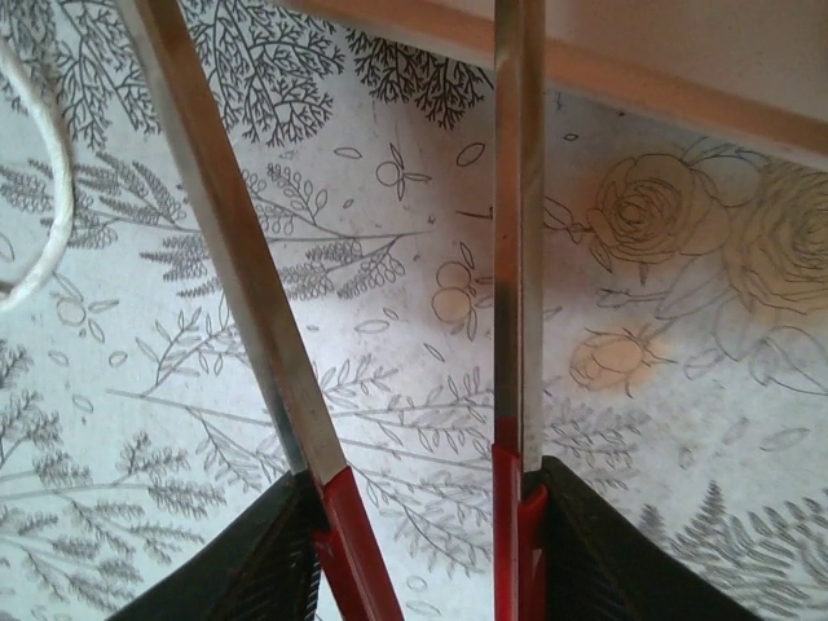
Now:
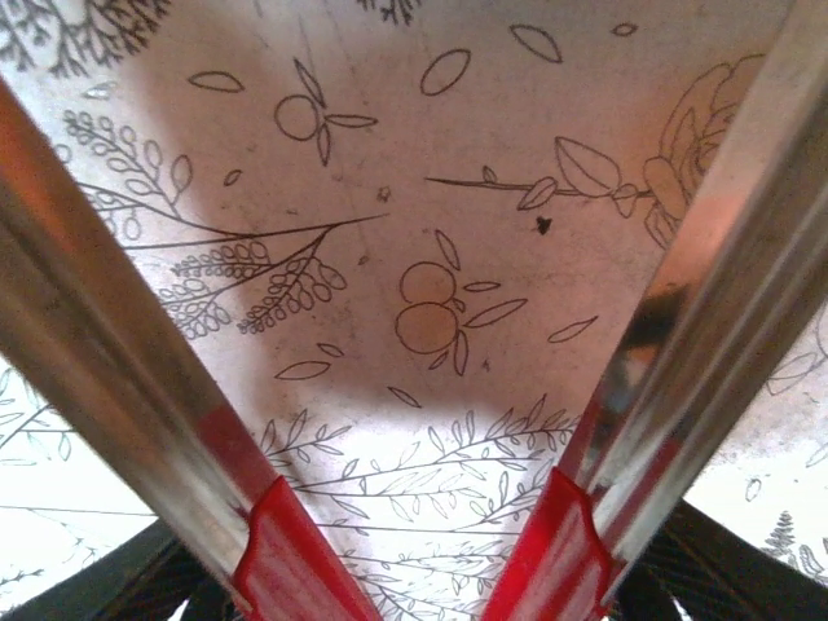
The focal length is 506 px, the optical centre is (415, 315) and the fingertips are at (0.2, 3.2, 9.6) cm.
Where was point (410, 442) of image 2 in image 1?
[435, 386]
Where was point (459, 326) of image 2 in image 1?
[472, 306]
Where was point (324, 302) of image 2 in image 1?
[390, 282]
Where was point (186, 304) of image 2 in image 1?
[310, 276]
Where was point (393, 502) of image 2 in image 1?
[420, 433]
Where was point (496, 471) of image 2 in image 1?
[492, 417]
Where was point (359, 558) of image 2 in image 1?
[392, 478]
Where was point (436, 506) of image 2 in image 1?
[450, 441]
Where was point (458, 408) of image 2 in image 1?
[468, 364]
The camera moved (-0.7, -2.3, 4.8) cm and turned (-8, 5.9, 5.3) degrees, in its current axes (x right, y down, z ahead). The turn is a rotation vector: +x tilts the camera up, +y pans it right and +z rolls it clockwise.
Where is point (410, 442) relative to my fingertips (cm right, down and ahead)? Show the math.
Match in image 1: (435, 386)
Lens distortion: small
With the camera's turn undone = (435, 386) rotated by (8, -5.9, -5.3) degrees = (386, 315)
Disparity in y = 315 - 442 = -127 px
Pixels from centre = 315 - 315 = 0 px
Depth = (focal length * move down - pixels from centre * move ahead) / disparity = (506 * (-2.3) - 0 * 4.8) / (-127) = (-1163.8 - 0) / (-127) = -1163.8 / (-127) = 9.2 cm
Right of the camera = (x - centre x) * depth / focal length = (410 - 415) * 9.2 / 506 = -0.1 cm
Down from the camera = (y - centre y) * depth / focal length = (442 - 315) * 9.2 / 506 = 2.3 cm
Offset = (right, down, depth) - fingertips = (-0.1, 2.3, 9.2) - (0.2, 3.2, 9.6) = (-0.3, -0.9, -0.4) cm
If I closed now, would that point be between the fingertips? maybe
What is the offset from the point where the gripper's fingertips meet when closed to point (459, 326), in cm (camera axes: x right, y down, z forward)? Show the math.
Match in image 1: (472, 306)
Lens distortion: small
With the camera's turn undone = (472, 306) rotated by (8, -5.9, -5.3) degrees = (416, 232)
Disparity in y = 232 - 326 = -94 px
Pixels from centre = 232 - 315 = -83 px
Depth = (focal length * move down - pixels from centre * move ahead) / disparity = (506 * (-2.3) - (-83) * 4.8) / (-94) = (-1163.8 - (-398.4)) / (-94) = -765.4 / (-94) = 8.1 cm
Right of the camera = (x - centre x) * depth / focal length = (459 - 415) * 8.1 / 506 = 0.7 cm
Down from the camera = (y - centre y) * depth / focal length = (326 - 315) * 8.1 / 506 = 0.2 cm
Offset = (right, down, depth) - fingertips = (0.7, 0.2, 8.1) - (0.2, 3.2, 9.6) = (0.5, -3.0, -1.5) cm
If I closed now, would that point be between the fingertips? no
